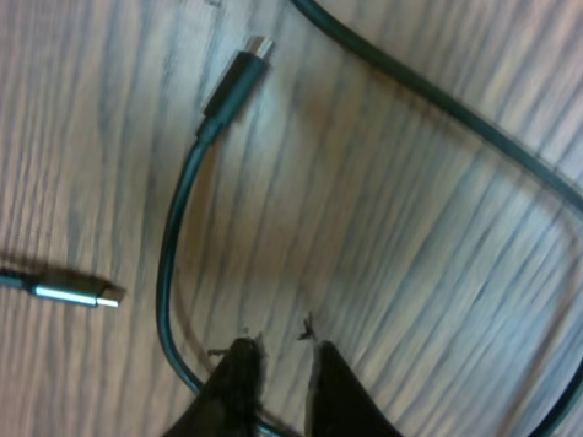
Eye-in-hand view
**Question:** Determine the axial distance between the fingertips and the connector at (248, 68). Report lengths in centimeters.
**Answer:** 5.9

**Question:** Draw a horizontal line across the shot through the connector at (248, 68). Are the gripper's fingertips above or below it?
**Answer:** below

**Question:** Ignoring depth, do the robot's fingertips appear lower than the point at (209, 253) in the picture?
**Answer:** yes

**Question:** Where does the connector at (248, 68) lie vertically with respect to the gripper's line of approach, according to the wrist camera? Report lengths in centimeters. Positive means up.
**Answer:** +6.1

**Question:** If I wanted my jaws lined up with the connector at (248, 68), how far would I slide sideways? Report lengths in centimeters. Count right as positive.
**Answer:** -1.4

